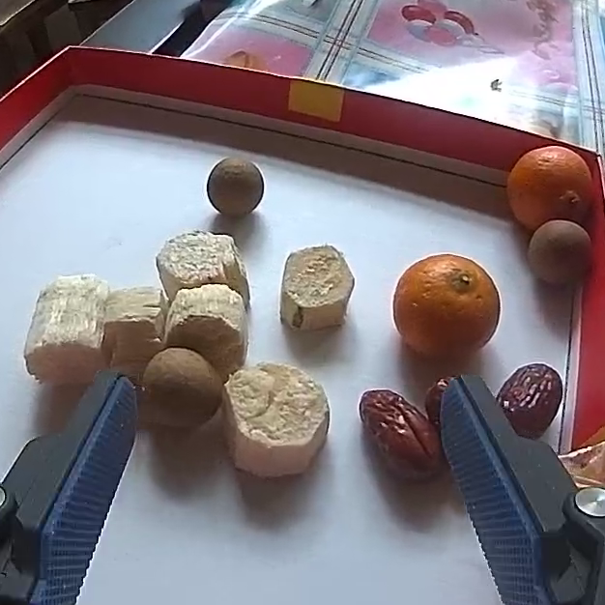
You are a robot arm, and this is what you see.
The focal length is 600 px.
Operator: If something were placed exactly halfway between the brown round fruit at pixel 560,245 and the orange at pixel 446,306, would it appear to the right of the brown round fruit at pixel 560,245?
Robot: no
Operator: To drag the pale chunk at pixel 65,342 away from the orange at pixel 446,306, should I pull it rightward in the picture?
Robot: no
Operator: Dragging the brown round fruit at pixel 560,245 to the right in the image: toward the centre or away from the centre?
Robot: away from the centre
Operator: If the photo were rotated a quarter turn counterclockwise, would the pale chunk end up nearer the top or bottom?
Robot: bottom
